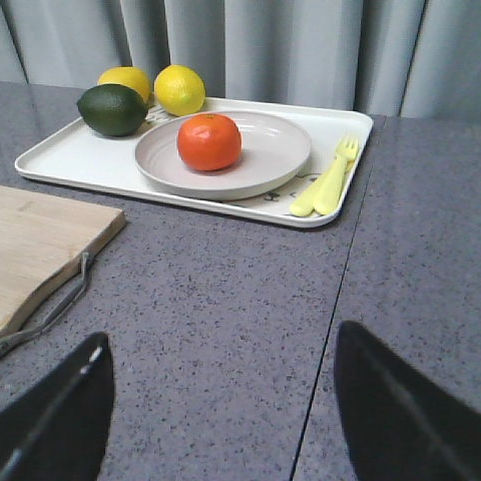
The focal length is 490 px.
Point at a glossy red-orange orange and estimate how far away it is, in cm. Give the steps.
Pixel: (209, 140)
Opposite edges: (177, 142), (241, 142)
Size in the image = 241 - 177 = 64 px
Real size ≈ 6.9 cm
Depth = focal length * real size / size in the image = 490 * 6.9 / 64 = 52.8 cm
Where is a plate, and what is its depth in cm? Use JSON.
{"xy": [277, 145], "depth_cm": 59.6}
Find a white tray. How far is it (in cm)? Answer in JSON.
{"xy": [76, 157], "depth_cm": 61.0}
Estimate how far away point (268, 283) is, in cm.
39.3
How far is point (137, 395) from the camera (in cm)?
31.4
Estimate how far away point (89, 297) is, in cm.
39.5
